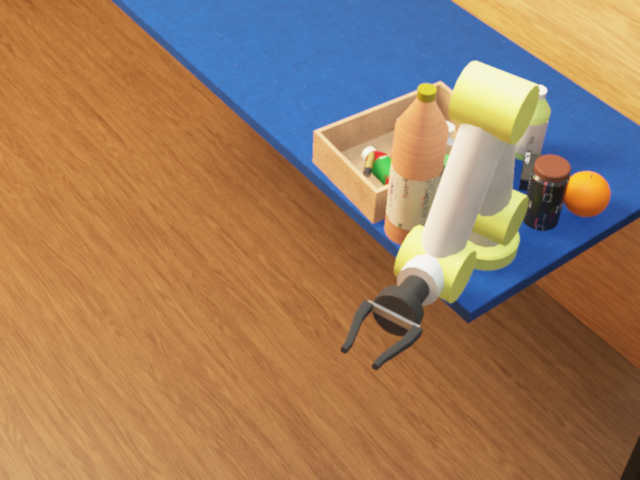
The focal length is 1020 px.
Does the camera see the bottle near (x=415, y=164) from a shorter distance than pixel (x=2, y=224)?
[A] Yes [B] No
A

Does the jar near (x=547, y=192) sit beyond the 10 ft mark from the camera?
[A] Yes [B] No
B

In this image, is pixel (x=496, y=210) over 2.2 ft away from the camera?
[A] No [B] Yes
B

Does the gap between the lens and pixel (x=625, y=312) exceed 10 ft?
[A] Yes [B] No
B

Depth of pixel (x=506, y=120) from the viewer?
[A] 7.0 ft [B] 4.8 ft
B

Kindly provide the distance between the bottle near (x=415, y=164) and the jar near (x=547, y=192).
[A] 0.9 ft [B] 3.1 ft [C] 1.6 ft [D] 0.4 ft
A

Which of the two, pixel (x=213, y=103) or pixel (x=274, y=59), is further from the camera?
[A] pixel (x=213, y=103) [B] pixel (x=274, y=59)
A

